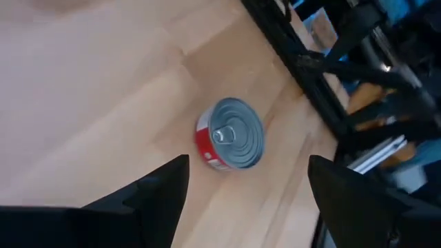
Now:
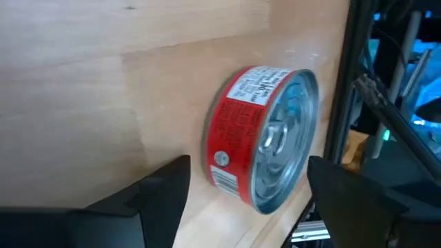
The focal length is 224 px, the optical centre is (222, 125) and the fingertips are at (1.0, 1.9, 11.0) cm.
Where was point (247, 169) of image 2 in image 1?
[217, 156]
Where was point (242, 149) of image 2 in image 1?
[207, 150]
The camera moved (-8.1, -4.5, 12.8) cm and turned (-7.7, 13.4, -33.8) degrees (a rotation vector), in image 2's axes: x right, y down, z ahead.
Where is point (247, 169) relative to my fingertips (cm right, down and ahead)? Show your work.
Same point in image 1: (217, 156)
Lens distortion: small
Without the rotation = (217, 156) rotated by (7.7, -13.4, 33.8) degrees = (158, 104)
Parallax in x = 158 - 247 = -89 px
Pixels from centre = 158 - 222 = -64 px
Depth = (focal length * move right - pixels from centre * move ahead) / parallax = (224 * (-8.1) - (-64) * 12.8) / (-89) = (-1814.4 - (-819.2)) / (-89) = -995.2 / (-89) = 11.2 cm
Right of the camera = (x - centre x) * depth / focal length = (247 - 222) * 11.2 / 224 = 1.2 cm
Down from the camera = (y - centre y) * depth / focal length = (169 - 125) * 11.2 / 224 = 2.2 cm
From the fingertips = (right, down, depth) - fingertips = (1.2, 2.2, 11.2) - (1.0, 1.9, 11.0) = (0.2, 0.3, 0.2) cm
Between the fingers? yes
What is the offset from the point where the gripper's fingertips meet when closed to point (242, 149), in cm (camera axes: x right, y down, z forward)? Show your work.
Same point in image 1: (207, 150)
Lens distortion: small
Without the rotation = (207, 150) rotated by (7.7, -13.4, 33.8) degrees = (152, 93)
Parallax in x = 152 - 242 = -90 px
Pixels from centre = 152 - 222 = -70 px
Depth = (focal length * move right - pixels from centre * move ahead) / parallax = (224 * (-8.1) - (-70) * 12.8) / (-90) = (-1814.4 - (-896)) / (-90) = -918.4 / (-90) = 10.2 cm
Right of the camera = (x - centre x) * depth / focal length = (242 - 222) * 10.2 / 224 = 0.9 cm
Down from the camera = (y - centre y) * depth / focal length = (149 - 125) * 10.2 / 224 = 1.1 cm
From the fingertips = (right, down, depth) - fingertips = (0.9, 1.1, 10.2) - (1.0, 1.9, 11.0) = (-0.1, -0.8, -0.8) cm
Between the fingers? maybe
